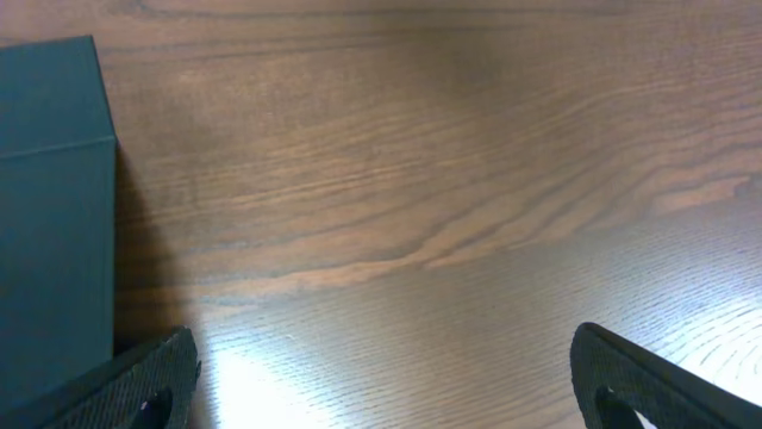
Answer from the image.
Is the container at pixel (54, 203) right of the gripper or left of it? left
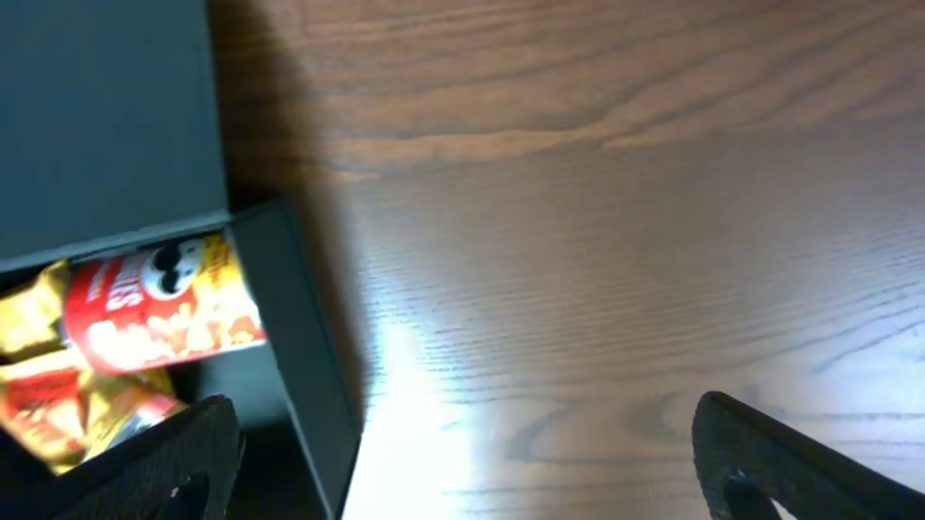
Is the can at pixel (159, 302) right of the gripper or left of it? left
